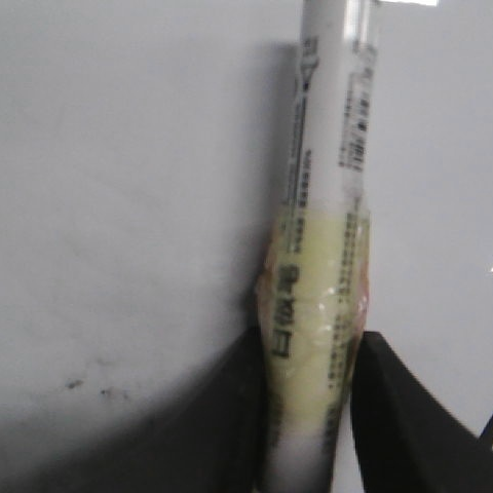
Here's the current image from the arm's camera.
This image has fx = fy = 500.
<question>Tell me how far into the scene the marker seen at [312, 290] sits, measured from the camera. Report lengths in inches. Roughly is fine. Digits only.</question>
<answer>4</answer>
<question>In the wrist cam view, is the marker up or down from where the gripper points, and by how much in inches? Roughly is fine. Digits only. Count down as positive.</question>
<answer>-1</answer>
